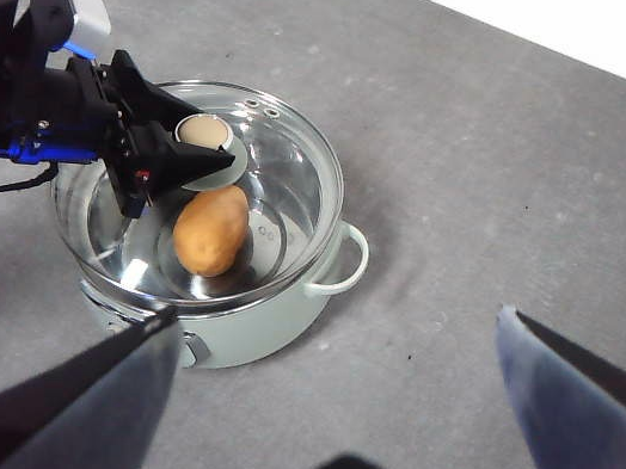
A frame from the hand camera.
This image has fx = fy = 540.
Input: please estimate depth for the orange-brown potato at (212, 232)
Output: Close to 49.6 cm.
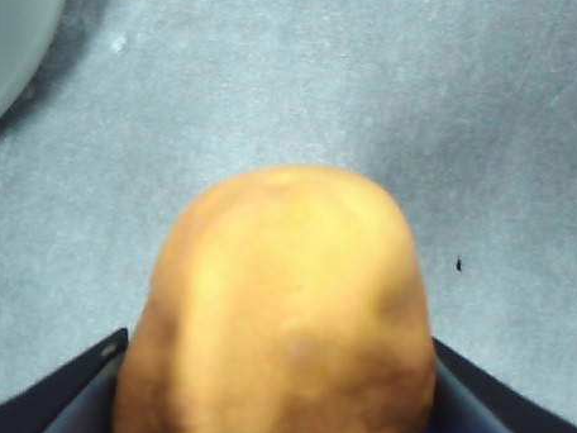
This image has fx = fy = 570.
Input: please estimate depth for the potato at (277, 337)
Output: Close to 8.5 cm.
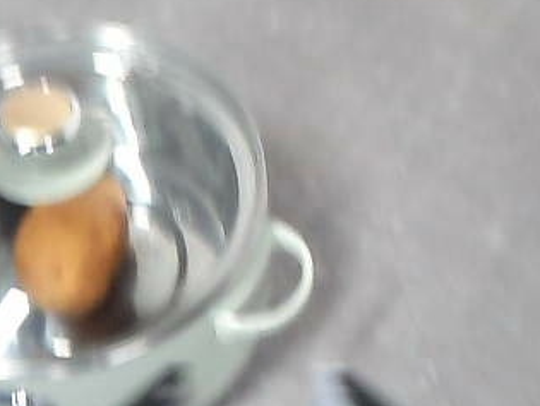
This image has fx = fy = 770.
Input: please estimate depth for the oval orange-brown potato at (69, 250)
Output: Close to 45.9 cm.
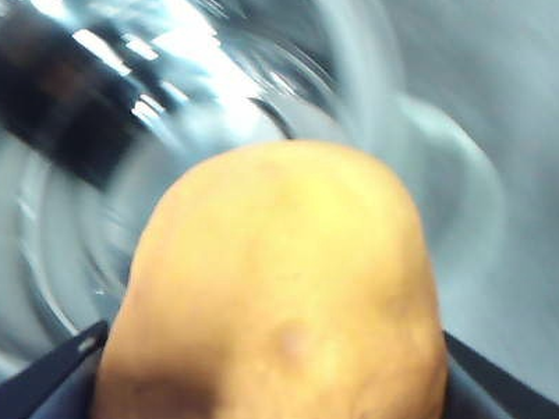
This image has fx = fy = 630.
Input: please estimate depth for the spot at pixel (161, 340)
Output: Close to 9.0 cm.
